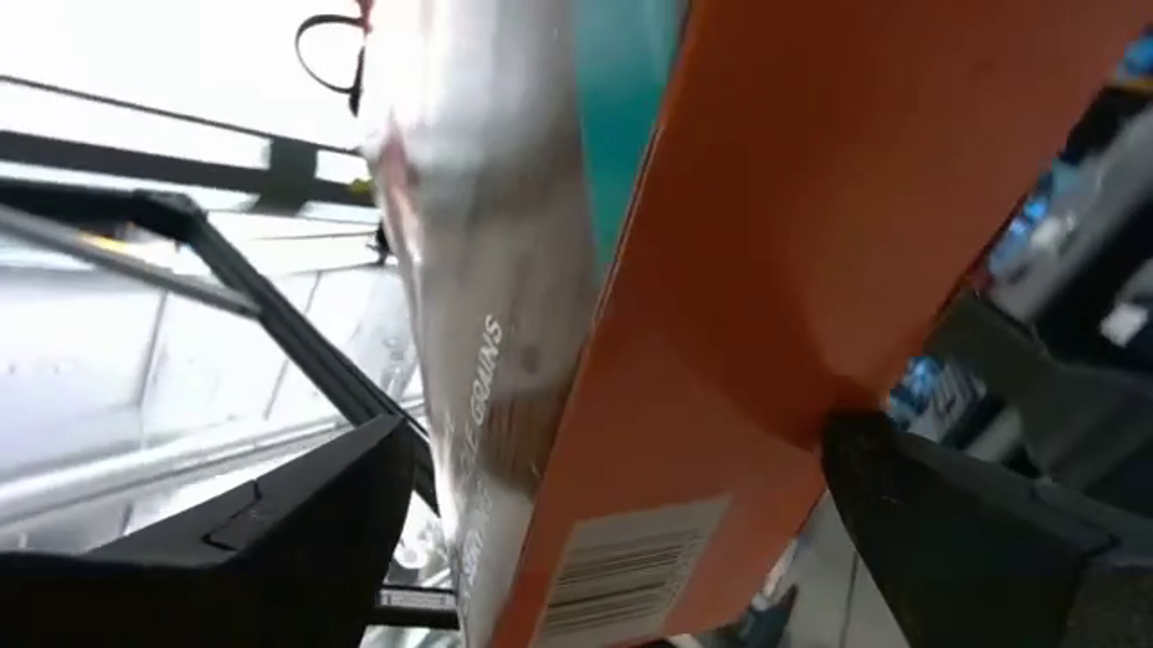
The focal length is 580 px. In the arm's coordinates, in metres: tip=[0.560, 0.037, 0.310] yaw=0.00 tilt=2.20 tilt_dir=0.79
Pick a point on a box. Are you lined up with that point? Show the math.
Box: pixel (651, 342)
Going straight down, the gripper lands at: (686, 478)
Gap right in the image ~ -0.002 m
Gap up in the image ~ -0.032 m, ignoring height (the point only appears above the landing spot because of the viewpoint)
Image right, in the arm's axes = (cos(yaw), sin(yaw)) = (cos(0.00), sin(0.00)) = (1.000, 0.000)
Image up, in the arm's axes = (-sin(yaw), cos(yaw)) = (0.000, 1.000)
Move = gap right * image right + gap up * image up = -0.002 * (1.000, 0.000) + (-0.032) * (0.000, 1.000) = (-0.002, -0.032) m
Goal = tip + move = (0.560, 0.037) + (-0.002, -0.032) = (0.558, 0.005) m
Length of the move = sqrt((-0.002)**2 + (-0.032)**2) = 0.032 m
Lined up (within 0.02 m)? 0.032 >= 0.02, so no
